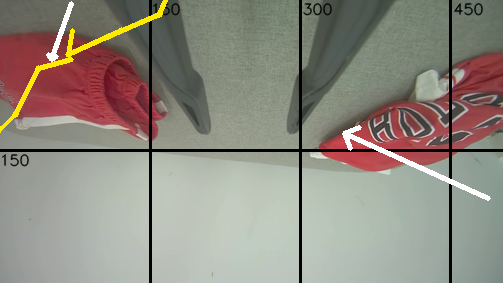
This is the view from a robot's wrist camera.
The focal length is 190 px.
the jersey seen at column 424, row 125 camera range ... 0.19m.
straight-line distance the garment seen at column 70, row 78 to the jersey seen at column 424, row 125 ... 0.36m.
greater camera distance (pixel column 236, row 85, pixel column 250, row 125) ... Pixel column 250, row 125.
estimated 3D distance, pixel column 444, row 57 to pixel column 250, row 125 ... 0.23m.
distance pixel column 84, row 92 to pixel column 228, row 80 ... 0.15m.
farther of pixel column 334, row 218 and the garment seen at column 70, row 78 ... Pixel column 334, row 218.
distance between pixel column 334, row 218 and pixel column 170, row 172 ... 0.50m.
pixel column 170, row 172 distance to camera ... 0.59m.
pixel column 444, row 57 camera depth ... 0.18m.
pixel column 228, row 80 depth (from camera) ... 0.22m.
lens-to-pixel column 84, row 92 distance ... 0.19m.
